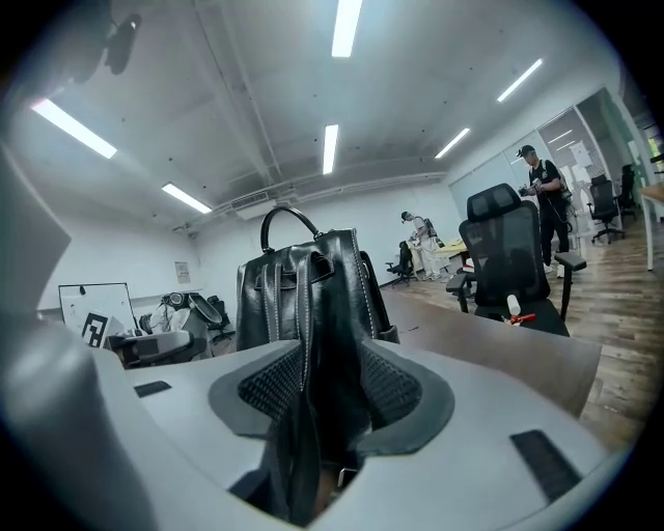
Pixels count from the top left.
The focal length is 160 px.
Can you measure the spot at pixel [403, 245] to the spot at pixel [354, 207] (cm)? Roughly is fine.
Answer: Around 182 centimeters, point to point.
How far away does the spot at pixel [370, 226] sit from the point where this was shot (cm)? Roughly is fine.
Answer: Maybe 432 centimeters.
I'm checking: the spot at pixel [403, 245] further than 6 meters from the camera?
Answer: No
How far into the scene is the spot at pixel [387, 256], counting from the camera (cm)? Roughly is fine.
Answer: 422 centimeters, roughly.
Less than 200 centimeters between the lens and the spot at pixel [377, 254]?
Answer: No
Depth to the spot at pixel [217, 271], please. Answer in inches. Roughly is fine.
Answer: That's 156 inches.
